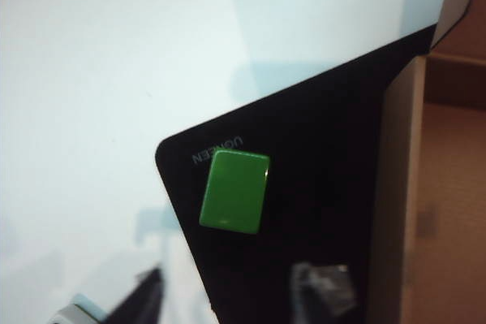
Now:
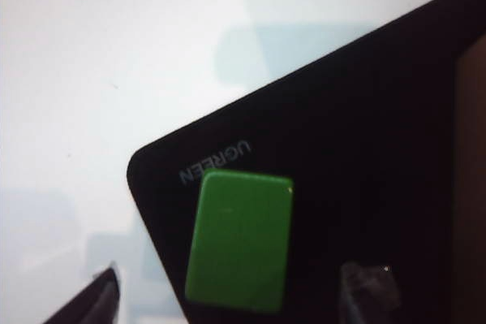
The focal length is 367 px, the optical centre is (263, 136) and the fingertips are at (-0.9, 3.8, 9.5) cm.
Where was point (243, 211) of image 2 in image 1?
[238, 173]
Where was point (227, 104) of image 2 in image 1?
[228, 112]
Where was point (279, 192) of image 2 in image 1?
[261, 164]
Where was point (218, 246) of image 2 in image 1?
[222, 193]
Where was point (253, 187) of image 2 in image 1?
[245, 160]
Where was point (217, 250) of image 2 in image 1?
[221, 196]
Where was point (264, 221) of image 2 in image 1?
[250, 180]
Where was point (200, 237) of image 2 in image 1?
[211, 187]
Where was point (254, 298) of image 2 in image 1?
[241, 224]
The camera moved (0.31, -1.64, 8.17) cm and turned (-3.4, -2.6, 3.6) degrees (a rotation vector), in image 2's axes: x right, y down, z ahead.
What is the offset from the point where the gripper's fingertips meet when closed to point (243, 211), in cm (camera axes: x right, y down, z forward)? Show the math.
Match in image 1: (238, 173)
Lens distortion: small
Corrected for the turn = (238, 173) rotated by (3.4, 2.6, -3.6) degrees = (256, 152)
Parallax in y = 152 - 211 = -59 px
Pixels from centre = 152 - 136 = 16 px
Depth = (focal length * move down - pixels from centre * move ahead) / parallax = (367 * (-1.64) - 16 * 8.17) / (-59) = (-601.88 - 130.72) / (-59) = -732.6 / (-59) = 12.4 cm
Right of the camera = (x - centre x) * depth / focal length = (243 - 263) * 12.4 / 367 = -0.7 cm
Down from the camera = (y - centre y) * depth / focal length = (211 - 136) * 12.4 / 367 = 2.5 cm
From the fingertips = (right, down, depth) - fingertips = (-0.7, 2.5, 12.4) - (-0.9, 3.8, 9.5) = (0.2, -1.3, 2.9) cm
Between the fingers? no
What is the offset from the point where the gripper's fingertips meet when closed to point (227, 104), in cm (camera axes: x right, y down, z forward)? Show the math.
Match in image 1: (228, 112)
Lens distortion: small
Corrected for the turn = (228, 112) rotated by (3.4, 2.6, -3.6) degrees = (242, 92)
Parallax in x = 242 - 227 = 15 px
Pixels from centre = 242 - 263 = -21 px
Depth = (focal length * move right - pixels from centre * move ahead) / parallax = (367 * 0.31 - (-21) * 8.17) / 15 = (113.77 - (-171.57)) / 15 = 285.34 / 15 = 19.0 cm
Right of the camera = (x - centre x) * depth / focal length = (227 - 263) * 19.0 / 367 = -1.9 cm
Down from the camera = (y - centre y) * depth / focal length = (104 - 136) * 19.0 / 367 = -1.7 cm
From the fingertips = (right, down, depth) - fingertips = (-1.9, -1.7, 19.0) - (-0.9, 3.8, 9.5) = (-1.0, -5.5, 9.5) cm
Between the fingers? no
